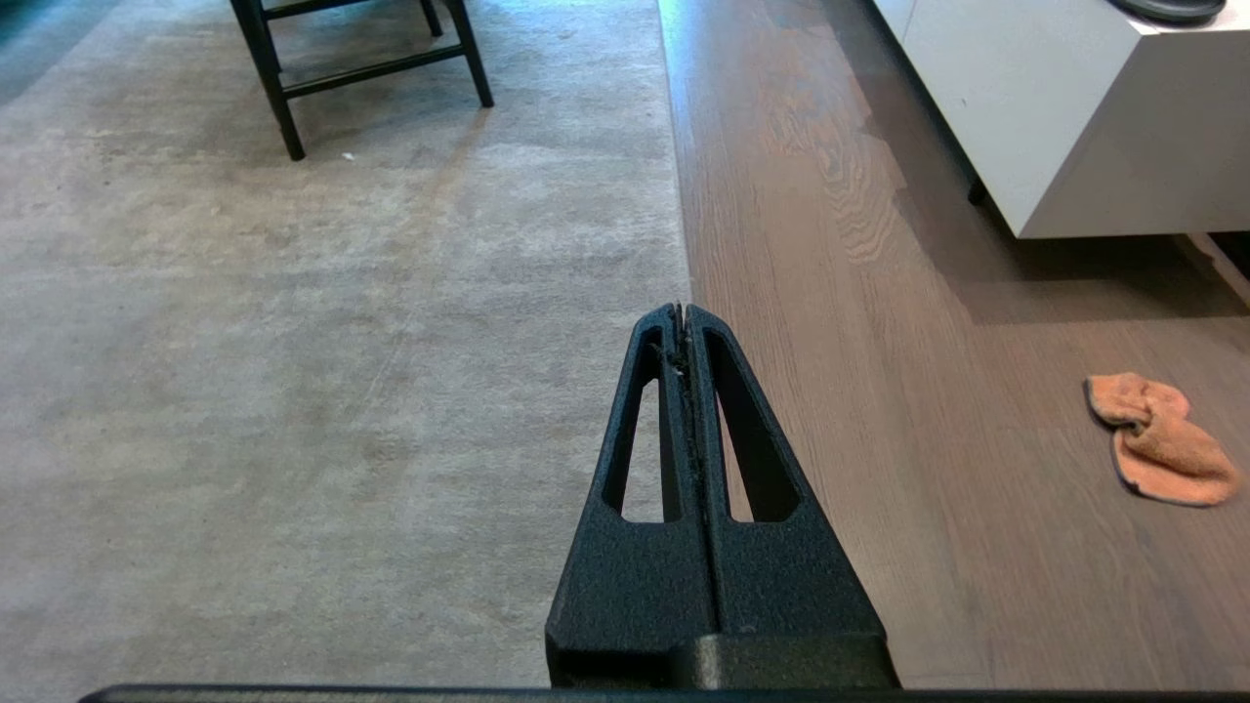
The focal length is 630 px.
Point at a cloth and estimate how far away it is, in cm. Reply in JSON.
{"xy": [1156, 442], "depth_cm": 79.1}
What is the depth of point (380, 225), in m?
1.131
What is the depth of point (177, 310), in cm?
101.4
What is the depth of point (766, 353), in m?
0.929
